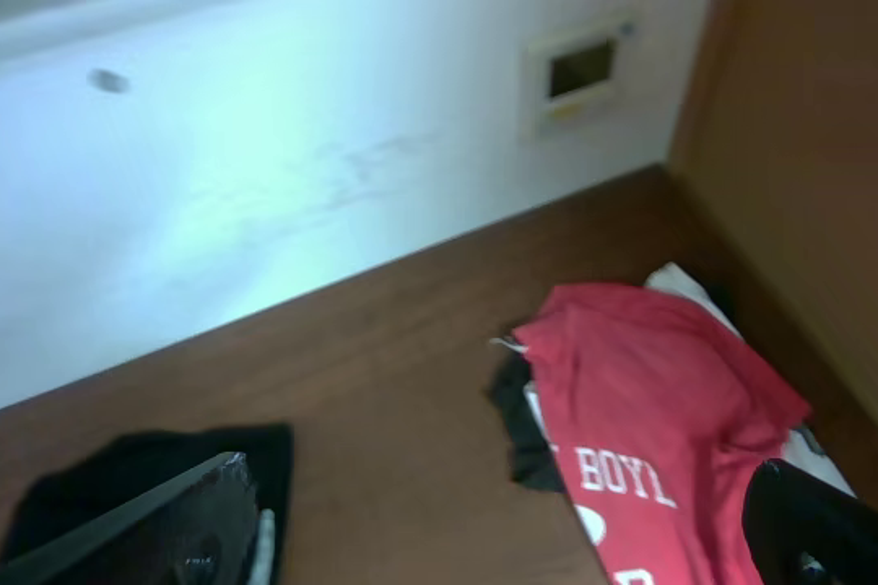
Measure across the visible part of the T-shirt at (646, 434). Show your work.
Real size ≈ 24.6 cm
Edge pixels: (550, 434), (787, 434)
Size in pixels = 787 - 550 = 237 px
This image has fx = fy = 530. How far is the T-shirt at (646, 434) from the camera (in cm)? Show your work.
Distance = focal length * real size / size in pixels = 530 * 24.6 / 237 = 55.0 cm
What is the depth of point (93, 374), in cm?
62.9
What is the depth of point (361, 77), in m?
0.469
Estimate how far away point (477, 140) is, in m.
0.598
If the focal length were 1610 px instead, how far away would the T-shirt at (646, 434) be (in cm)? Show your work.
Distance = focal length * real size / size in pixels = 1610 * 24.6 / 237 = 167.1 cm
